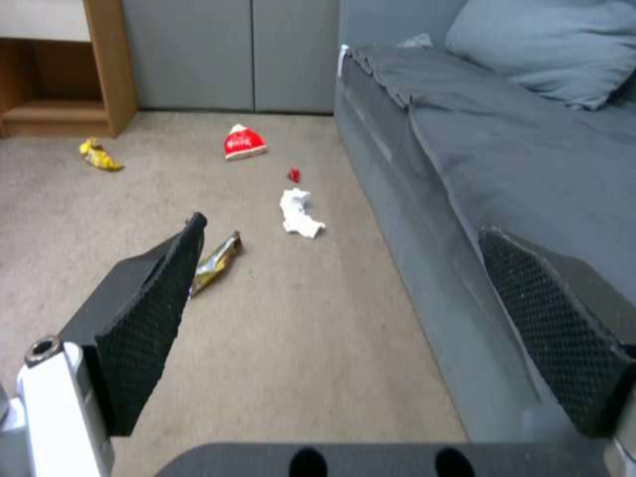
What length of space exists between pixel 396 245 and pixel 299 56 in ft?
3.341

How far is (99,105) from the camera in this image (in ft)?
4.341

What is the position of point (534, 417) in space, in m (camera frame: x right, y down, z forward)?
(0.202, 0.125, 0.305)

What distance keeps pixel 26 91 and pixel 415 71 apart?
149.7cm

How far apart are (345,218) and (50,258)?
0.737 m

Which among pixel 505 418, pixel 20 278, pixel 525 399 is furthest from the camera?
pixel 20 278

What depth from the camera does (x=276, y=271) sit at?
0.773 meters

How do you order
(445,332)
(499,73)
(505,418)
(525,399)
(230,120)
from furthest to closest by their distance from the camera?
(230,120)
(499,73)
(445,332)
(505,418)
(525,399)

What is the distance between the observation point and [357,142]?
1.130m

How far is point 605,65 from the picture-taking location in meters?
0.746

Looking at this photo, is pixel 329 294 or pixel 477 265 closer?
pixel 477 265

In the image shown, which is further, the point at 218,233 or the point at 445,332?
the point at 218,233

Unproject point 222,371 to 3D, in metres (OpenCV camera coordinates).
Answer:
(-0.171, 0.172, 0.570)

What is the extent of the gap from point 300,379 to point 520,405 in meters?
0.330

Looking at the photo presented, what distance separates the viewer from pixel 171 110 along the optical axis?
60.76 inches

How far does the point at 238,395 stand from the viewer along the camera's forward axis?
1.768ft

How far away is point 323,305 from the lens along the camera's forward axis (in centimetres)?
70.2

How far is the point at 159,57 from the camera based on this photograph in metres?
1.448

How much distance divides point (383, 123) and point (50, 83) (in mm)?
1481

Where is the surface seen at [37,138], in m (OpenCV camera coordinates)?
(-1.071, -0.290, 1.225)

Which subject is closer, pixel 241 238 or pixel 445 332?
pixel 445 332

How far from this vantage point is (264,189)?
1052 millimetres

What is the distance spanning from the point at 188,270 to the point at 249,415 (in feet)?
1.507
